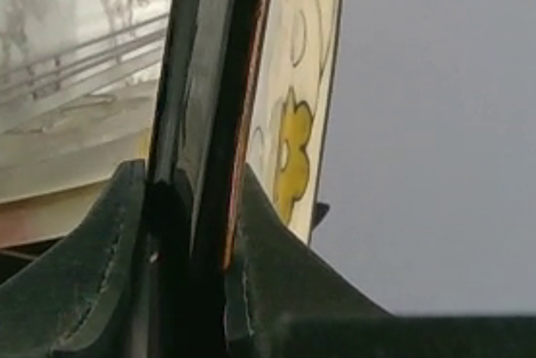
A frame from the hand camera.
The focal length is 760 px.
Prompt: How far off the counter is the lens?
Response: 15 in

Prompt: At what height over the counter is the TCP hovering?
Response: 12 in

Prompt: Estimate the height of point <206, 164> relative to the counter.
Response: 13 in

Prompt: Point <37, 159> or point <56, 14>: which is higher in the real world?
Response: point <37, 159>

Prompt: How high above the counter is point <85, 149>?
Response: 6 in

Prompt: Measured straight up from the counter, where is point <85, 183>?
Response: 7 in

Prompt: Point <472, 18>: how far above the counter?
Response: 10 in

